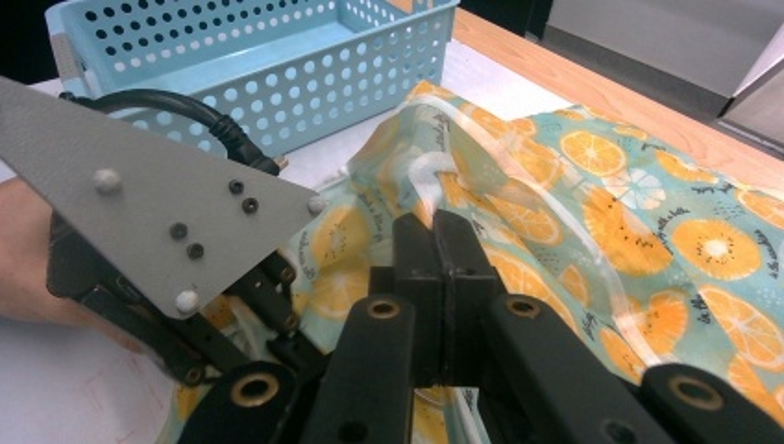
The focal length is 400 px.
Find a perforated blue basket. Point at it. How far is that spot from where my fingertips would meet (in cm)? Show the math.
Where the fingertips would meet: pixel (422, 252), depth ≈ 11.2 cm
Perforated blue basket: pixel (300, 65), depth ≈ 28.5 cm
Ahead = object depth − fingertip depth = 28.5 − 11.2 = 17.3 cm
Right of the fingertips ≈ -7.3 cm
Down from the fingertips ≈ -12.0 cm
Straight-line distance = √(ahead² + right² + down²) = √(17.3² + (-7.3)² + (-12.0)²) = 22.3 cm
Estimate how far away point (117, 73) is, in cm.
39.7
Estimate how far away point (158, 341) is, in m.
0.149
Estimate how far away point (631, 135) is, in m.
0.320
